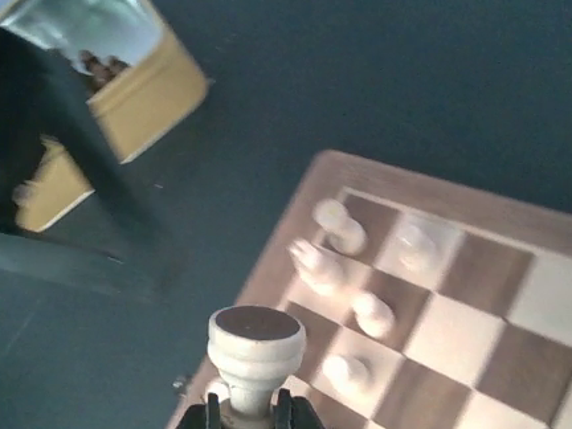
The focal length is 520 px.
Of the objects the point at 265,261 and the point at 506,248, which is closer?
the point at 506,248

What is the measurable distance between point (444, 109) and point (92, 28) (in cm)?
31.8

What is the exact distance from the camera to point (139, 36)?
1.385 feet

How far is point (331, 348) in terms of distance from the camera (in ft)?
0.77

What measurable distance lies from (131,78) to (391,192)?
179 millimetres

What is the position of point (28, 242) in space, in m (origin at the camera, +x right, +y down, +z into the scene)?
(-0.070, 0.008, 0.135)

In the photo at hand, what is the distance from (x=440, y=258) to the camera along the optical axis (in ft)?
0.77

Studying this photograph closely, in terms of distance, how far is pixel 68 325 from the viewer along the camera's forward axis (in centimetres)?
32.7

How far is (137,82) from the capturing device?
329mm

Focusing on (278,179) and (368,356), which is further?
(278,179)

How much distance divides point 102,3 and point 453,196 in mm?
359

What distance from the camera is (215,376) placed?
0.25m

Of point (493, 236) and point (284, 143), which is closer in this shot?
point (493, 236)

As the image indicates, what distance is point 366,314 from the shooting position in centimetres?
22.4

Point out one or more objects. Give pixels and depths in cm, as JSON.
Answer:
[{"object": "gold tin", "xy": [125, 88], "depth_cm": 32.7}]

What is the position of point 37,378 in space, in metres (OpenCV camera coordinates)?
(-0.162, 0.107, 0.317)

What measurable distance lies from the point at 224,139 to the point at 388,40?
0.388 feet

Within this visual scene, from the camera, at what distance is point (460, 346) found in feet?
0.71
